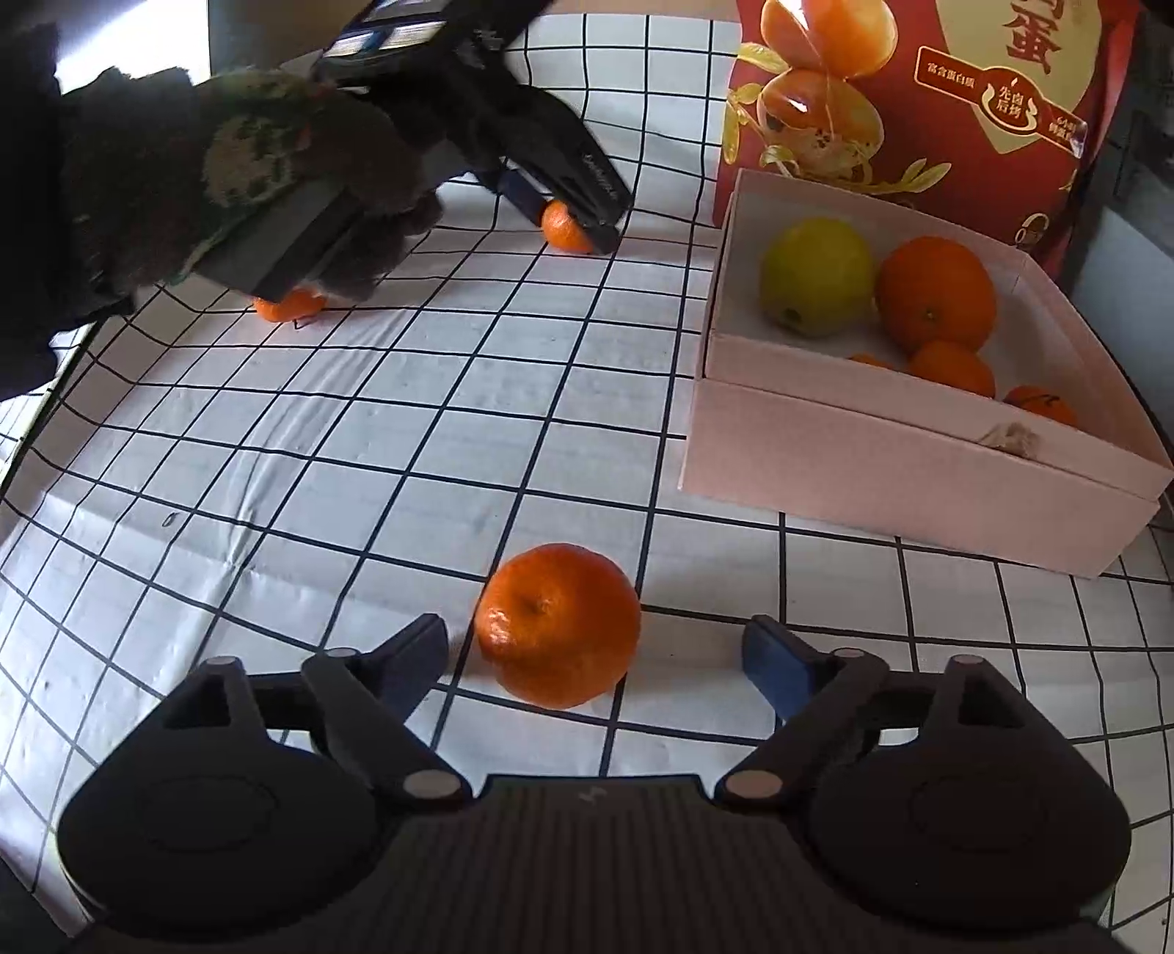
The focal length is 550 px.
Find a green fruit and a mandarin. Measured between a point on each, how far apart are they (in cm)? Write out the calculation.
Green fruit: pixel (817, 273), depth ≈ 23.0 cm
Mandarin: pixel (556, 621), depth ≈ 11.9 cm
Offset across the image ≈ 17.6 cm
Depth offset = 23.0 - 11.9 = 11.1 cm
Straight-line distance = √(offset across the image² + depth offset²) = √(17.6² + 11.1²) = 20.8 cm
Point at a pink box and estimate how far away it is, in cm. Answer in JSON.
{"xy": [797, 428], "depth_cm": 15.9}
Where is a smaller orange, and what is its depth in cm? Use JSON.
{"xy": [943, 362], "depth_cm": 20.2}
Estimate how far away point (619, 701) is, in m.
0.15
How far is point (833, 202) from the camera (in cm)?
25.9
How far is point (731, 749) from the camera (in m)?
0.14
